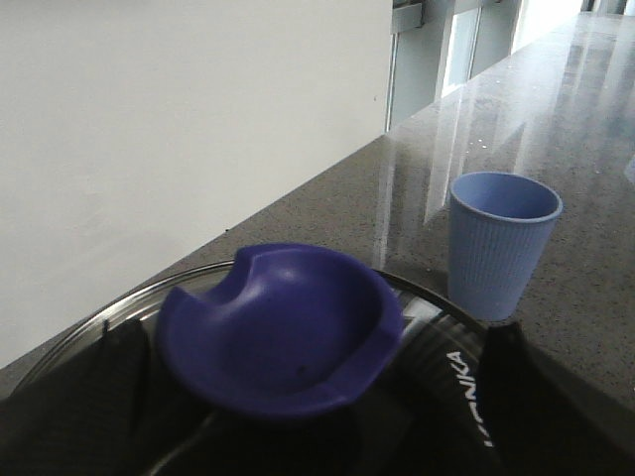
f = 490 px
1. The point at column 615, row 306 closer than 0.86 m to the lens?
Yes.
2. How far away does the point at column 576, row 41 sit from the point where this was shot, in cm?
150.9
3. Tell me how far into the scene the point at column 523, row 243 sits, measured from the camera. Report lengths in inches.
14.5
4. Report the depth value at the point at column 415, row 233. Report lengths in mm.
536
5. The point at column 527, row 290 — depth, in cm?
45.3
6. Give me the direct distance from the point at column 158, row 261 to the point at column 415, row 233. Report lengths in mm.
268
